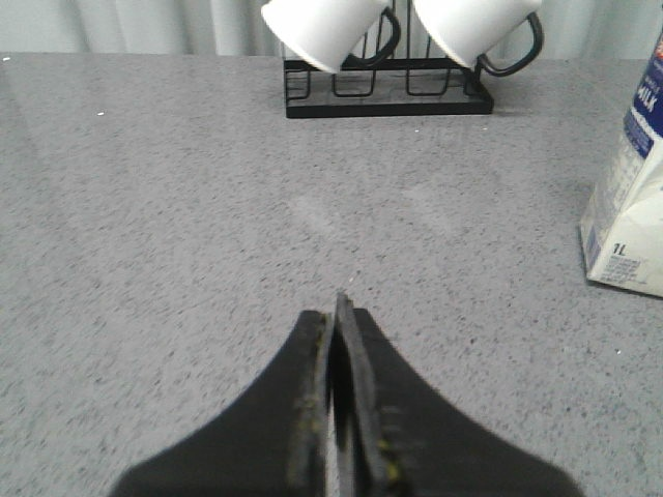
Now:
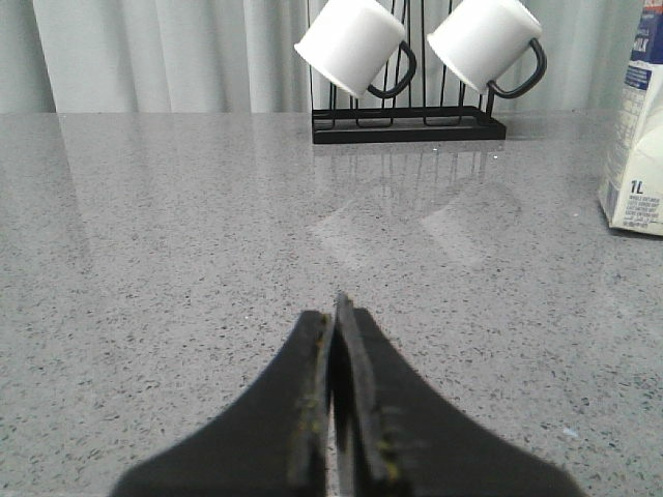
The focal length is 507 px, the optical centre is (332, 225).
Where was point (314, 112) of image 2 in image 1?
[287, 66]
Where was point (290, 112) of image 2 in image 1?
[261, 56]
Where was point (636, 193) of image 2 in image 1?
[618, 254]
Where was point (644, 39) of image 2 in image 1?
[652, 96]
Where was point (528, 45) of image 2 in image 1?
[525, 18]
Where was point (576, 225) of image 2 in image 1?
[553, 267]
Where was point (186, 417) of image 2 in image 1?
out of view
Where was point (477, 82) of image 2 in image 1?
[465, 57]
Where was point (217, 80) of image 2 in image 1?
[176, 16]
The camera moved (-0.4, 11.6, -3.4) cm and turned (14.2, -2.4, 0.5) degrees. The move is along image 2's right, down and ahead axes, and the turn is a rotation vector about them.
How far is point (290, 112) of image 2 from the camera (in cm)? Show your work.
Match in image 1: (261, 56)
Lens distortion: small
With the camera's turn undone = (261, 56) rotated by (-14.2, 2.4, -0.5) degrees = (285, 188)
Parallax in y = 188 - 112 = 76 px
Pixels from centre = 188 - 225 = -37 px
Depth = (focal length * move down - pixels from centre * move ahead) / parallax = (507 * 11.6 - (-37) * (-3.4)) / 76 = (5881.2 - 125.8) / 76 = 5755.4 / 76 = 75.7 cm
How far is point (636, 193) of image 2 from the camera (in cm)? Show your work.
Match in image 1: (618, 254)
Lens distortion: small
With the camera's turn undone = (618, 254) rotated by (-14.2, 2.4, -0.5) degrees = (662, 384)
Parallax in y = 384 - 193 = 191 px
Pixels from centre = 384 - 225 = 159 px
Depth = (focal length * move down - pixels from centre * move ahead) / parallax = (507 * 11.6 - 159 * (-3.4)) / 191 = (5881.2 - (-540.6)) / 191 = 6421.8 / 191 = 33.6 cm
